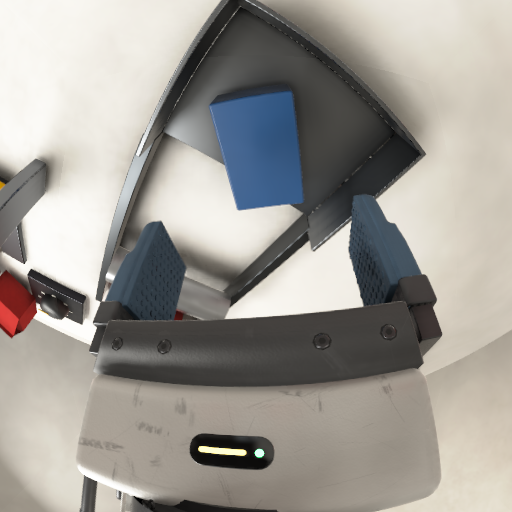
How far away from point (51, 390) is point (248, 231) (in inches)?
81.35

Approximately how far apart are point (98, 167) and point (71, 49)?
0.13m

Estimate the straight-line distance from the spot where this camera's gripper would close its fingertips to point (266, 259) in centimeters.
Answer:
15.8

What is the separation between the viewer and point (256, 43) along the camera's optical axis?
0.14 m

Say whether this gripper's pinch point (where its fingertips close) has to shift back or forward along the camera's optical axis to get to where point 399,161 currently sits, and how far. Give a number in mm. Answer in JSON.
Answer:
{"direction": "forward", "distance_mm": 35}

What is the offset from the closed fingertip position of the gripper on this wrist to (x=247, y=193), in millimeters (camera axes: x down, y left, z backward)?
(-38, 8, -63)

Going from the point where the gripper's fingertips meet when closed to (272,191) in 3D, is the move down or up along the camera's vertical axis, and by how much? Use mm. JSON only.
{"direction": "up", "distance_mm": 39}

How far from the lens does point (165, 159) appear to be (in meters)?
0.22

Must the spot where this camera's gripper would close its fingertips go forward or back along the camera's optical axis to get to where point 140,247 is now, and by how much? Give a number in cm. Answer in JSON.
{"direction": "back", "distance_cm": 2.0}

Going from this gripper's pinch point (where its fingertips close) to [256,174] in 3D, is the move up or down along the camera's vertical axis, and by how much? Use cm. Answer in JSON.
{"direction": "up", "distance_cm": 4.9}

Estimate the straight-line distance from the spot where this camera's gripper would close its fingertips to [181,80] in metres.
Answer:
0.12

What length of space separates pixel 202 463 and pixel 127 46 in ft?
0.82

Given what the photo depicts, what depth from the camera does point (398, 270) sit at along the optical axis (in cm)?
7.7

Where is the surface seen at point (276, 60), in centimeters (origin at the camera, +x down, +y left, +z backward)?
(-14.1, -1.5, -14.6)

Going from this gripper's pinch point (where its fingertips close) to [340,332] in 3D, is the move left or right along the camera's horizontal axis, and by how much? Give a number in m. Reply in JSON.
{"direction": "right", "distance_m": 0.020}

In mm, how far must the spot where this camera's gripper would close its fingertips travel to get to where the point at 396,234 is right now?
68

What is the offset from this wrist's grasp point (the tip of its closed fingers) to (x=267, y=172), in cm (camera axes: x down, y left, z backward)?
(-5.0, -0.7, -4.9)

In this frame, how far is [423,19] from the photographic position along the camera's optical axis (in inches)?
4.23

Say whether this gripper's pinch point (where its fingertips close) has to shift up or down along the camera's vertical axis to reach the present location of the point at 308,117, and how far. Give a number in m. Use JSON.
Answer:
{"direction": "up", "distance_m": 0.099}

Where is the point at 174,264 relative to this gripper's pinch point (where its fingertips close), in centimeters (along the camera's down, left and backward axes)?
(1.5, 4.6, -0.4)
